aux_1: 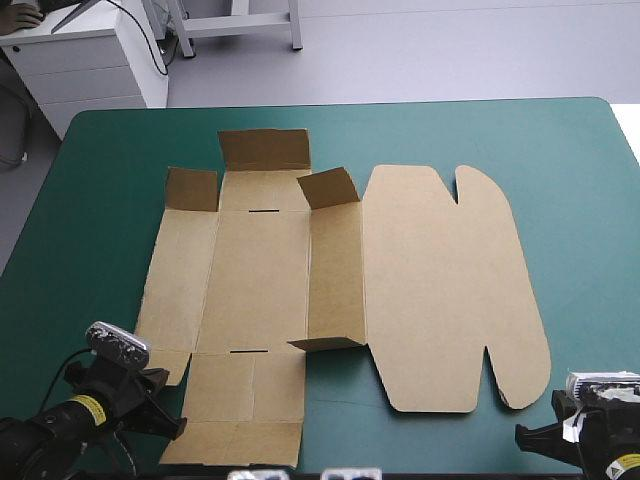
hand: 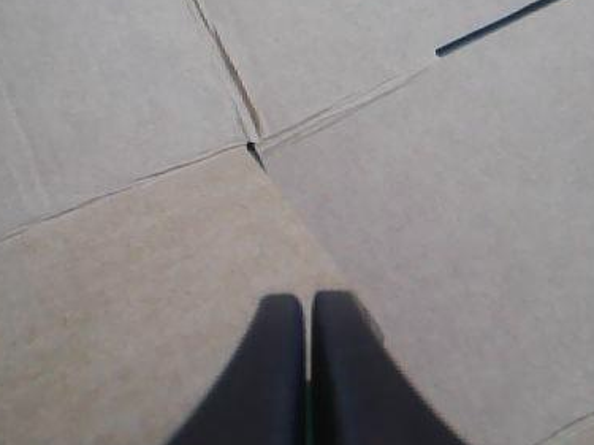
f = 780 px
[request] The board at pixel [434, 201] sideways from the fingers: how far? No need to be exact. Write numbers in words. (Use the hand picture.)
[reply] Right by thirty-six millimetres.
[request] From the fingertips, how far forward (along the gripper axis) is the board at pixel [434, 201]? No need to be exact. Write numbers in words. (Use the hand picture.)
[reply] Ninety-five millimetres.
